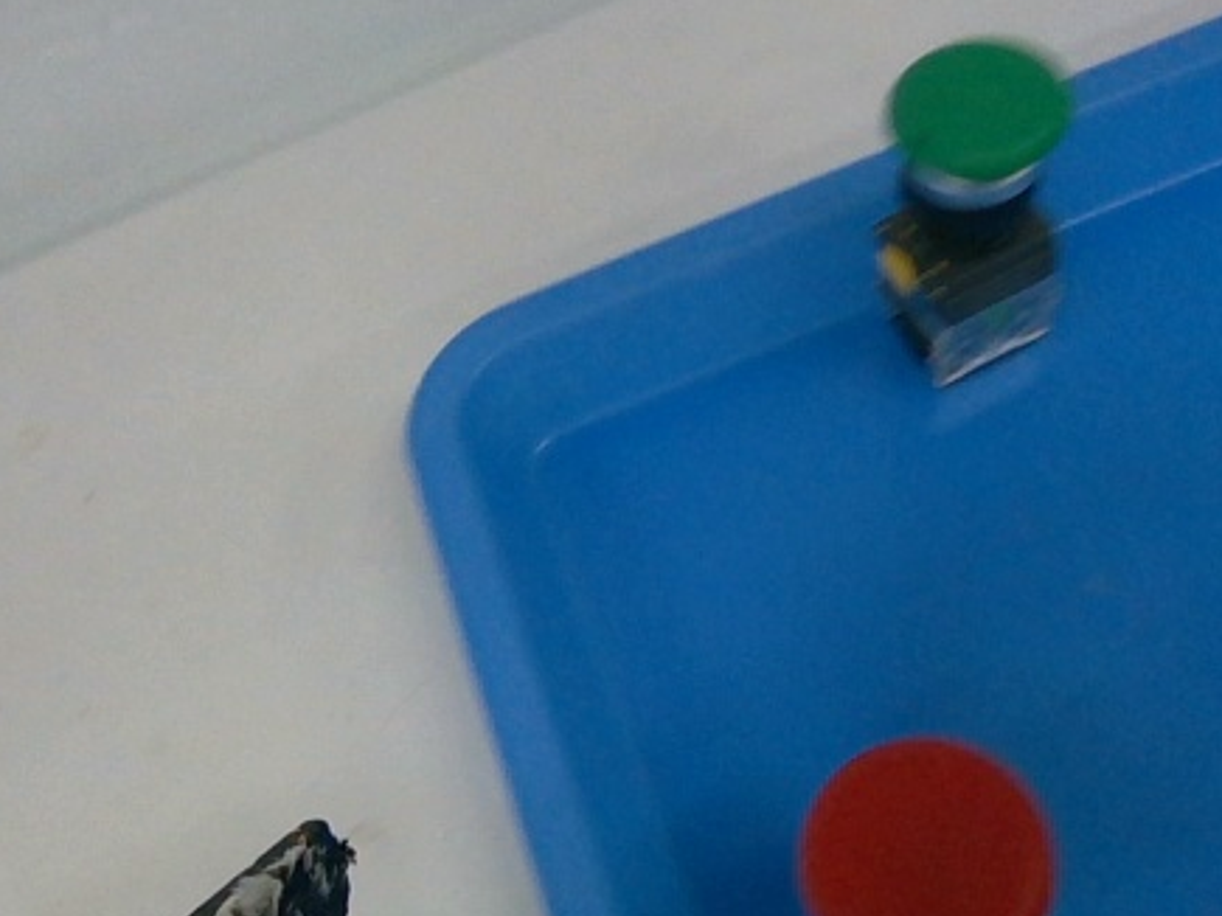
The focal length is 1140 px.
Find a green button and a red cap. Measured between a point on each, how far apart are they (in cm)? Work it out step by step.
Green button: at (979, 110), depth ≈ 22.9 cm
Red cap: at (928, 855), depth ≈ 16.4 cm
Gap in the image plane ≈ 13.7 cm
Depth gap = 22.9 - 16.4 = 6.5 cm
Straight-line distance = sqrt(gap in the image plane^2 + depth gap^2) = sqrt(13.7^2 + 6.5^2) = 15.2 cm
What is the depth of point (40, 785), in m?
0.283
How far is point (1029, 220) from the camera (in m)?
0.257
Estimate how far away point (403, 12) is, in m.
0.389
